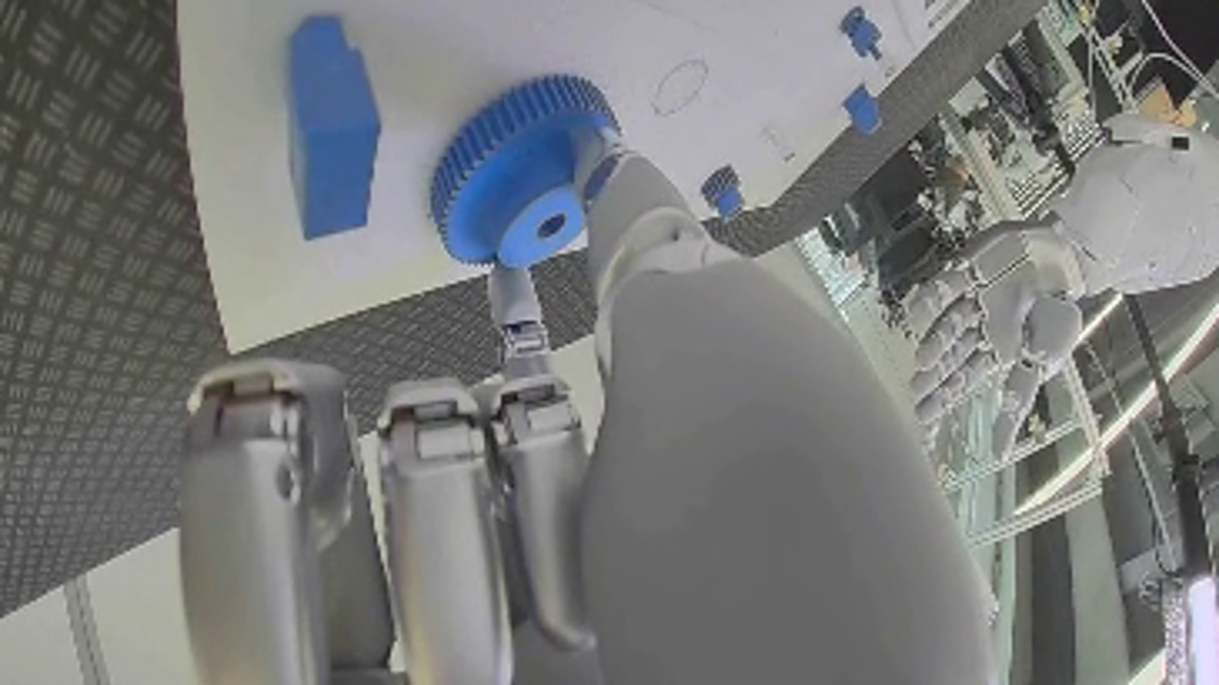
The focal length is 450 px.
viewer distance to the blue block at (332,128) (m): 0.052
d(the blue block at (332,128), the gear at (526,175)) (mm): 64
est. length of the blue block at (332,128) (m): 0.030
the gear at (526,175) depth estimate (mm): 114
